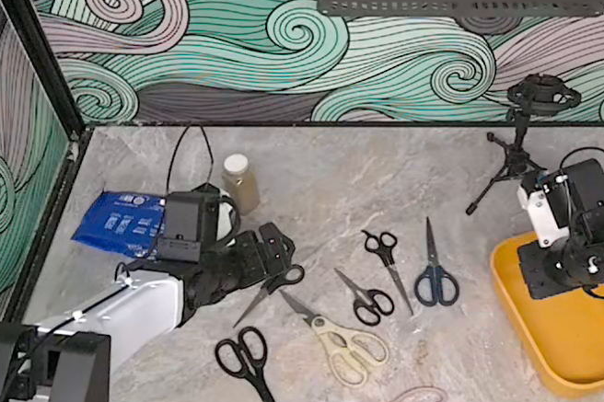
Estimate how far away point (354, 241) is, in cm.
107.6
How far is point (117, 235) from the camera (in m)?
1.034
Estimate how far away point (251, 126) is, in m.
1.263
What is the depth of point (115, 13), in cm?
110.2
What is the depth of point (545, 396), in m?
0.905
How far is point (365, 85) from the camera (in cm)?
121.1
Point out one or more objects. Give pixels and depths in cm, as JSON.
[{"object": "large black scissors", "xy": [245, 357], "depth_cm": 94.0}, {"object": "cream kitchen scissors", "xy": [348, 352], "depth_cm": 93.8}, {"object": "black mini tripod", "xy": [539, 93], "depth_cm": 88.6}, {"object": "small spice bottle", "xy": [242, 184], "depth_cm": 104.8}]
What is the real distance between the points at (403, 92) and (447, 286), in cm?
38.9
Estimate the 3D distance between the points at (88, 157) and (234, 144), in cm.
25.7
